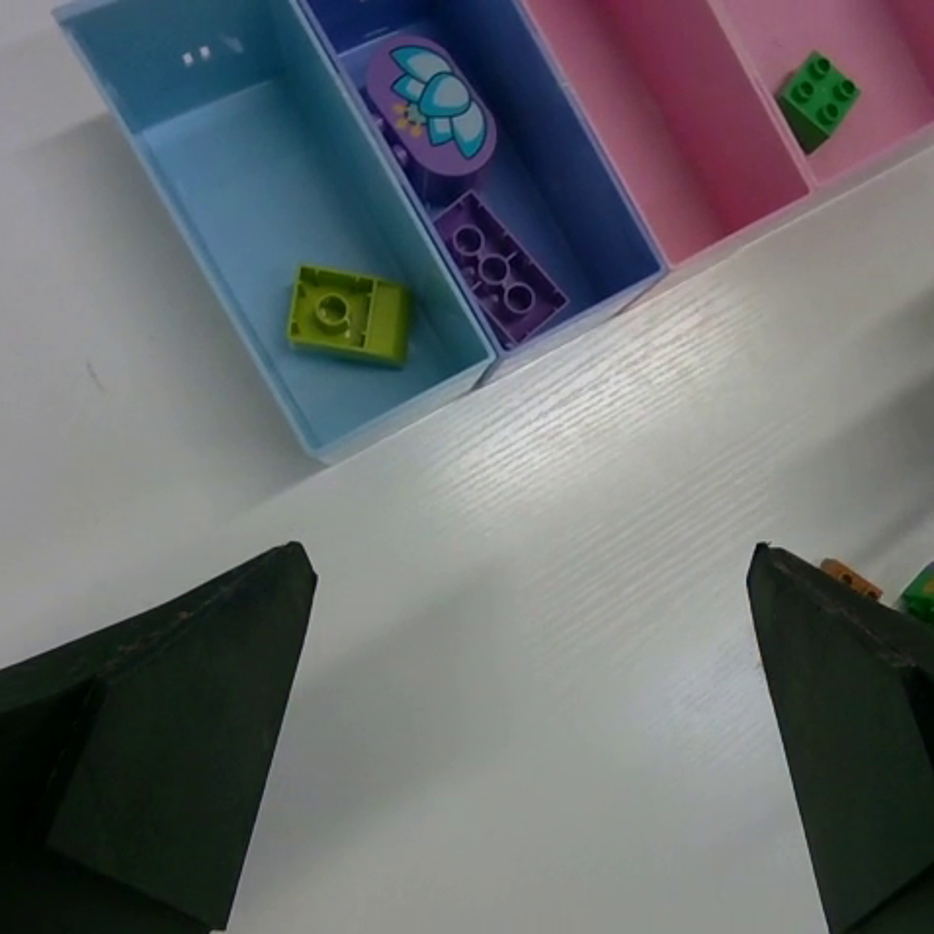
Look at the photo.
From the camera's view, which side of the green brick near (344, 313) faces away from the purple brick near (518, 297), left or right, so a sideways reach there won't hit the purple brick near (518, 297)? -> left
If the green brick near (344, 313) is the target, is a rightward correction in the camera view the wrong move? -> yes
